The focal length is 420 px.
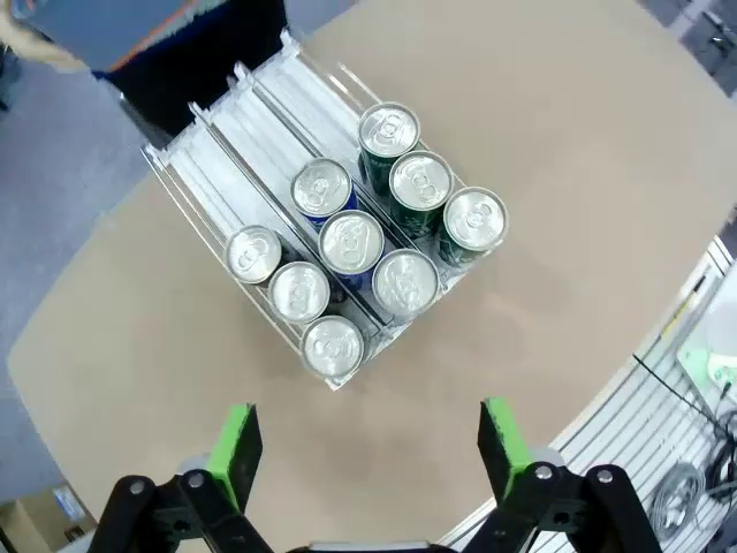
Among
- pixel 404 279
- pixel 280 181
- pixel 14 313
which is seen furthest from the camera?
pixel 14 313

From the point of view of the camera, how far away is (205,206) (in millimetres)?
476

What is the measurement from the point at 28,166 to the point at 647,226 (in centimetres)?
239.5

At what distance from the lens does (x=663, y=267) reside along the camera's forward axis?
0.439m

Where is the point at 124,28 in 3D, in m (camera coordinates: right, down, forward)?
(-0.179, -0.184, 0.225)

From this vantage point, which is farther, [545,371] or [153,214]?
[153,214]

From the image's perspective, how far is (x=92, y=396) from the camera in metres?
0.469

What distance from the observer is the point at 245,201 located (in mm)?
476

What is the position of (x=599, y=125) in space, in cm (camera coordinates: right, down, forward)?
(30.2, -20.4, 46.1)

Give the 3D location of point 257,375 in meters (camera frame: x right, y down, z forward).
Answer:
(-0.130, 0.110, 0.459)

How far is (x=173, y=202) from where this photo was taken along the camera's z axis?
1.601 feet

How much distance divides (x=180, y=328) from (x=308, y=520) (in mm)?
280

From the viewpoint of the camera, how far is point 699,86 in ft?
1.509

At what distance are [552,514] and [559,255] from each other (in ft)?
1.346

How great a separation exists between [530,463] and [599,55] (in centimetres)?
59.9

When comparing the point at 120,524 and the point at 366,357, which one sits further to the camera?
the point at 366,357

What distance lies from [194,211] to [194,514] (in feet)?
1.518

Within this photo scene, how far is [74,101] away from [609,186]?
2.219m

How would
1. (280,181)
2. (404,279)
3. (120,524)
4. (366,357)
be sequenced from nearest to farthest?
1. (120,524)
2. (404,279)
3. (366,357)
4. (280,181)

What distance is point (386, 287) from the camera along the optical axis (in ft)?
1.031

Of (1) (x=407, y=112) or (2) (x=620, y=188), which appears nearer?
(1) (x=407, y=112)

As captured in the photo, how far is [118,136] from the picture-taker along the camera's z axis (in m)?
1.503

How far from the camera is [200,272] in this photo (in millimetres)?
476
